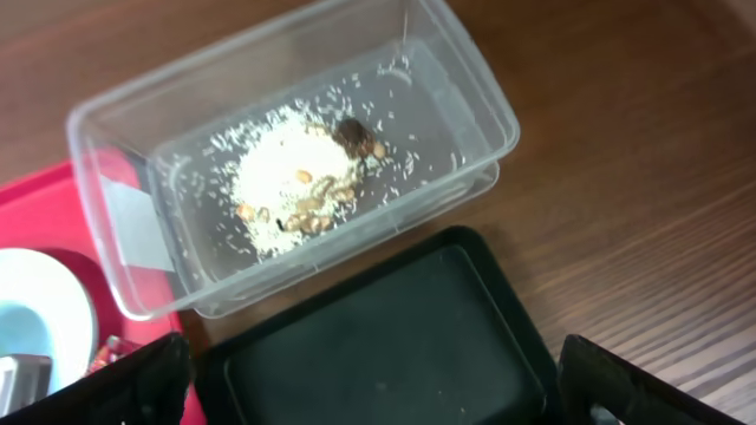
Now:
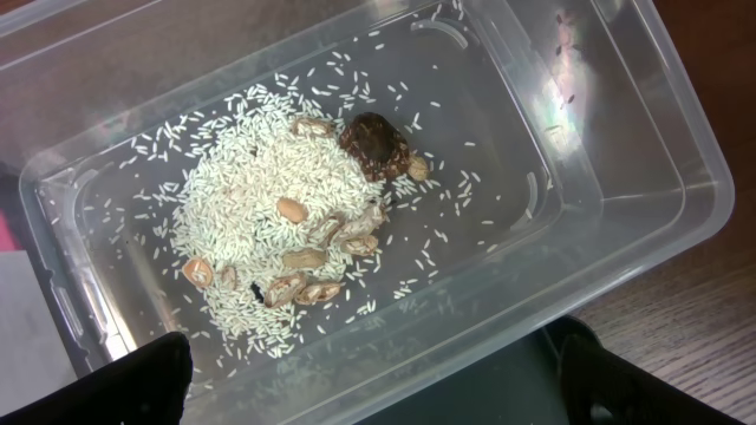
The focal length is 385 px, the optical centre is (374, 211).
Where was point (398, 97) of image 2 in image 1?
[368, 112]
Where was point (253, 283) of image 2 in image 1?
[277, 219]
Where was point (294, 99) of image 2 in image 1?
[307, 115]
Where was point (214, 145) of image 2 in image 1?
[259, 141]
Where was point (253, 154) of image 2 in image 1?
[281, 145]
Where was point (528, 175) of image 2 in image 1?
[451, 154]
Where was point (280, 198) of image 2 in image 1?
[297, 170]
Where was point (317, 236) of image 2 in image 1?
[317, 190]
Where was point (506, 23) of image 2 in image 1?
[434, 68]
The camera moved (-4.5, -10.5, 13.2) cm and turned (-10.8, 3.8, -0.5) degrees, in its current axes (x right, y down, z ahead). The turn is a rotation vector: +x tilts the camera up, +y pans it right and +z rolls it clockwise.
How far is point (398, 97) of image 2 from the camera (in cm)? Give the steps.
In image 1: (368, 112)
Lens distortion: small
Without the rotation = (368, 112) rotated by (10.8, -3.8, 0.5) degrees = (342, 29)
Disparity in y = 29 - 97 = -68 px
Pixels from centre = 29 - 211 = -182 px
Depth = (focal length * move down - pixels from centre * move ahead) / disparity = (385 * (-10.5) - (-182) * 13.2) / (-68) = (-4042.5 - (-2402.4)) / (-68) = -1640.1 / (-68) = 24.1 cm
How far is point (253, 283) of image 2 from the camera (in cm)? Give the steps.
In image 1: (277, 219)
Lens distortion: small
Without the rotation = (277, 219) rotated by (10.8, -3.8, 0.5) degrees = (248, 144)
Disparity in y = 144 - 283 = -139 px
Pixels from centre = 144 - 211 = -67 px
Depth = (focal length * move down - pixels from centre * move ahead) / disparity = (385 * (-10.5) - (-67) * 13.2) / (-139) = (-4042.5 - (-884.4)) / (-139) = -3158.1 / (-139) = 22.7 cm
